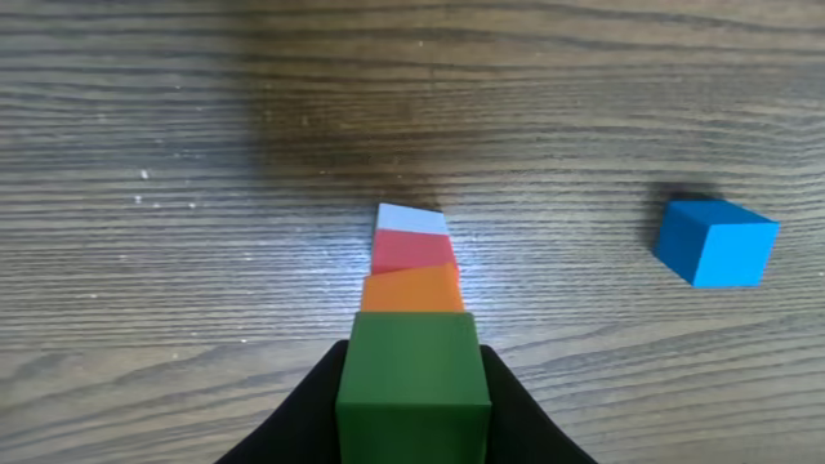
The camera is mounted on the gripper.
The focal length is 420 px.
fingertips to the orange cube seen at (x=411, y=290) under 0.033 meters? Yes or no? yes
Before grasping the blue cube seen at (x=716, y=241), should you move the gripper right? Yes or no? yes
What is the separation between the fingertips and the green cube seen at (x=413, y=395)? Around 0.028 meters to the green cube seen at (x=413, y=395).
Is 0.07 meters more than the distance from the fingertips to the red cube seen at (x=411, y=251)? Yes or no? yes
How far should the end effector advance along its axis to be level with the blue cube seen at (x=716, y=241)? Close to 0.061 meters.
